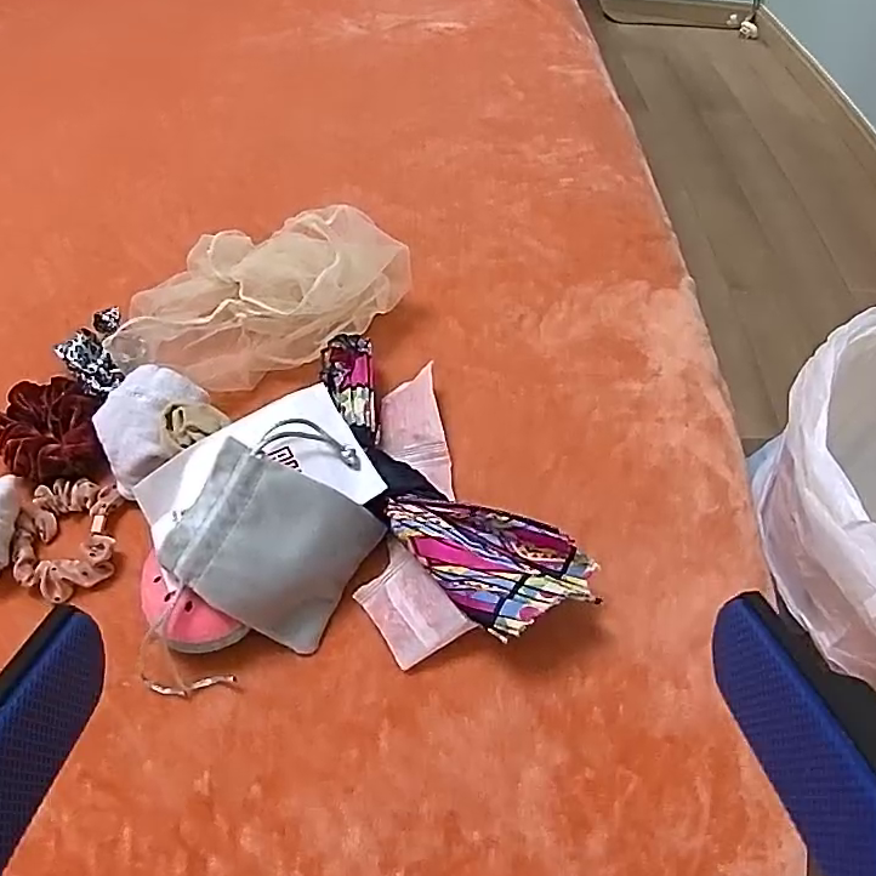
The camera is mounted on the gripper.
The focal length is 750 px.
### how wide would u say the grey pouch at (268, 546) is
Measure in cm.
About 8.0 cm.

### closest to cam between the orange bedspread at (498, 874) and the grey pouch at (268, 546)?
The orange bedspread.

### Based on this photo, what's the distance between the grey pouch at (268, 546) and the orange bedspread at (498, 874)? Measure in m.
Close to 0.176 m.

